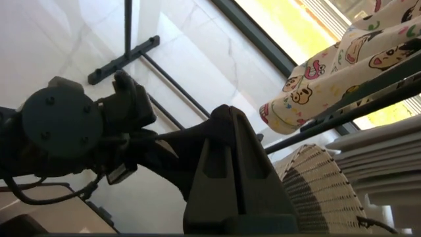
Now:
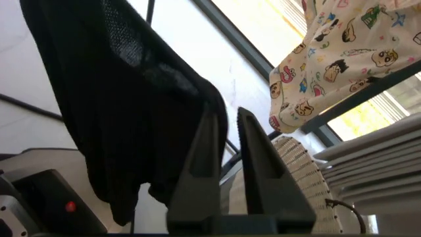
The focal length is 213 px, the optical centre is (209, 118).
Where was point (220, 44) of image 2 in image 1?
[217, 24]
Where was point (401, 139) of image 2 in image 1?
out of view
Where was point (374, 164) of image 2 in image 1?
[394, 156]
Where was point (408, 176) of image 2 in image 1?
out of view
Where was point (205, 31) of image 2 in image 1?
[200, 9]
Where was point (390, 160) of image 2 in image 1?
[413, 152]
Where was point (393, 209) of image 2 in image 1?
[411, 200]
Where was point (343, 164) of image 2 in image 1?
[359, 155]
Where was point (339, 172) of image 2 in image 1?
[353, 164]
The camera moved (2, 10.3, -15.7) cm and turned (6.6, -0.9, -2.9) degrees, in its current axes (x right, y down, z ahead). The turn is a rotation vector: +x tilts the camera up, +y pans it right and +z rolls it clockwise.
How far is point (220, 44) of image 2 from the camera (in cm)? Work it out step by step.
Same point in image 1: (217, 24)
Lens distortion: small
Without the rotation = (217, 24) rotated by (-6.6, 0.9, 2.9) degrees = (224, 53)
Disparity in y = 53 - 44 = 9 px, too small to triangulate
Depth: about 141.9 cm
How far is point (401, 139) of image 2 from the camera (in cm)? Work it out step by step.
Same point in image 1: out of view, so can't triangulate
Depth: about 108.1 cm
